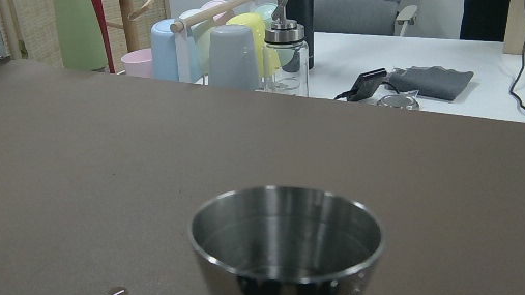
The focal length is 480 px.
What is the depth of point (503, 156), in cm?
40.5
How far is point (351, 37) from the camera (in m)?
1.183
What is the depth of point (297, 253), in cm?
17.6
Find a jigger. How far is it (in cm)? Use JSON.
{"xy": [288, 256], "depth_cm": 17.6}
